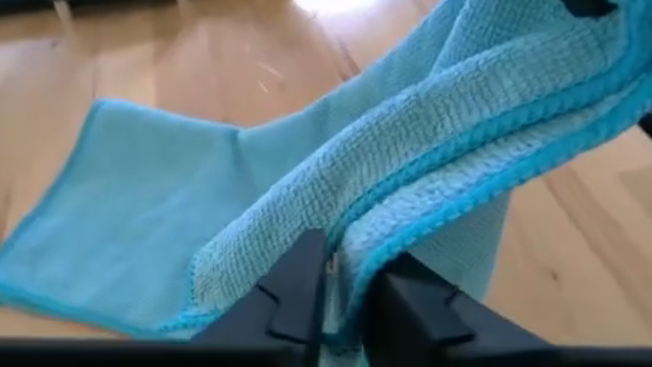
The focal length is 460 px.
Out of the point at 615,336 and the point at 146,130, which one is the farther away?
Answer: the point at 146,130
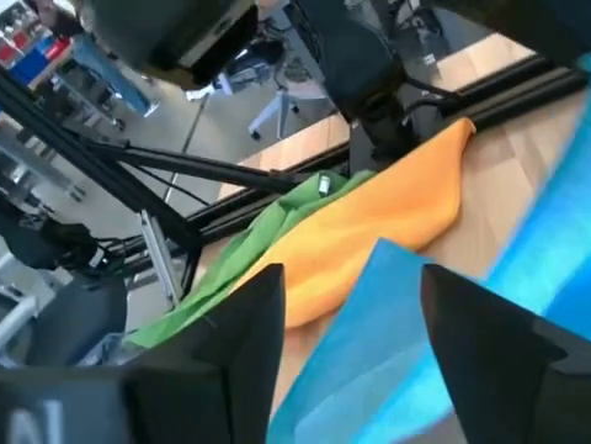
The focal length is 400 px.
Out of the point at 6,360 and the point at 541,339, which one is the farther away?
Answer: the point at 6,360
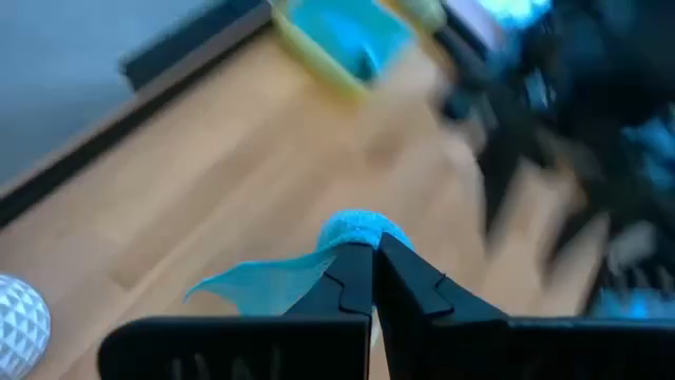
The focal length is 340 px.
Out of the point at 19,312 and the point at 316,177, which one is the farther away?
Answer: the point at 316,177
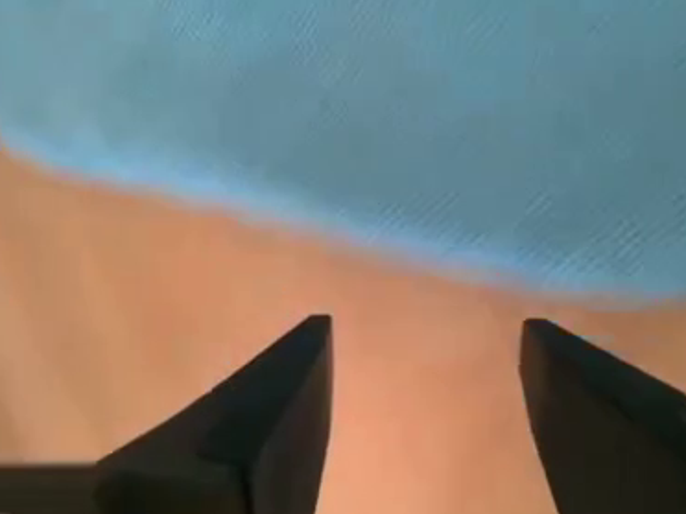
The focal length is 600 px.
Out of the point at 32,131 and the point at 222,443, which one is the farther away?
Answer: the point at 32,131
